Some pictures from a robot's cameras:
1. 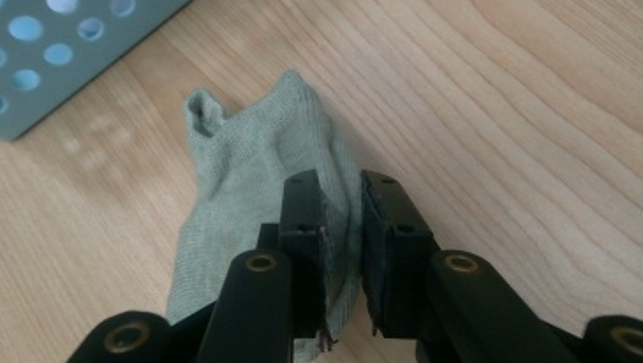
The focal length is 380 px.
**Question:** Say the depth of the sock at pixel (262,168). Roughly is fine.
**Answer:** 12 cm

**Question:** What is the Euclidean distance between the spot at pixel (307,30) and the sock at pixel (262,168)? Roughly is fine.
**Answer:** 7 cm

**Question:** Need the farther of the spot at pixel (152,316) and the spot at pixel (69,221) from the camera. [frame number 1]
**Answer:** the spot at pixel (69,221)

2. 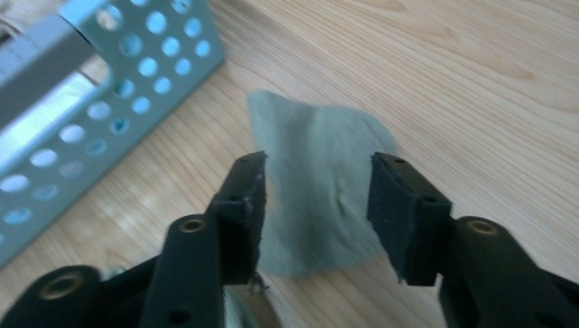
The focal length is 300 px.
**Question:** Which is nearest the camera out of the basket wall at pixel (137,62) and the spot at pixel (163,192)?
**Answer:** the basket wall at pixel (137,62)

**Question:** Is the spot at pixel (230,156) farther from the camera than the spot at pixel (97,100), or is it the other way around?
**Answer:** the spot at pixel (230,156)

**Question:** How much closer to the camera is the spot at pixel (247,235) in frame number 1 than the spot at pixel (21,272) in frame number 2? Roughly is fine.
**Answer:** 4 cm

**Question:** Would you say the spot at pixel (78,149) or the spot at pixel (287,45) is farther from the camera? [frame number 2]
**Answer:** the spot at pixel (287,45)

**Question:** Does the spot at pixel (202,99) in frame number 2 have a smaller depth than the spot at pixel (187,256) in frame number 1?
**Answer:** no

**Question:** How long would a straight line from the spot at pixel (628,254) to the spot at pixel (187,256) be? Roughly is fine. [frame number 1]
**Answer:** 14 cm

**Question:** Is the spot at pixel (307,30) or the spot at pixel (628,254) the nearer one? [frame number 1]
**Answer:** the spot at pixel (628,254)

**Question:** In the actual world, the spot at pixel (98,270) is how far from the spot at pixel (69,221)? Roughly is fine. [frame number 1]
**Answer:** 2 cm

